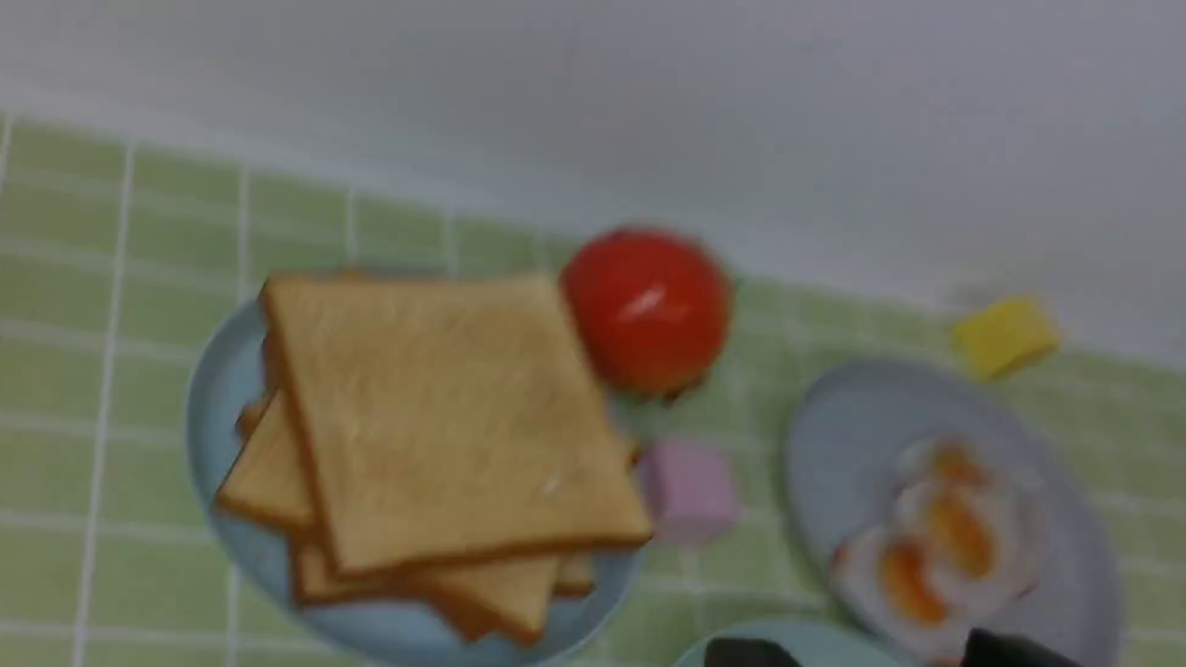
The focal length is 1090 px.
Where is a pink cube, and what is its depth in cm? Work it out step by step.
Position in the image: (695, 504)
Edge pixels: (681, 438), (701, 543)
Span in the image = sqrt((701 - 681)^2 + (543 - 438)^2) = 107 px
True span: about 4.5 cm
Distance = focal length * true span / span in the image = 1090 * 4.5 / 107 = 45.8 cm
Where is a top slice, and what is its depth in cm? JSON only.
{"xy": [454, 426], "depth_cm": 36.3}
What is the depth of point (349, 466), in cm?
34.0
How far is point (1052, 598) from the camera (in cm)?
49.8
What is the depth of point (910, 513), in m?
0.484
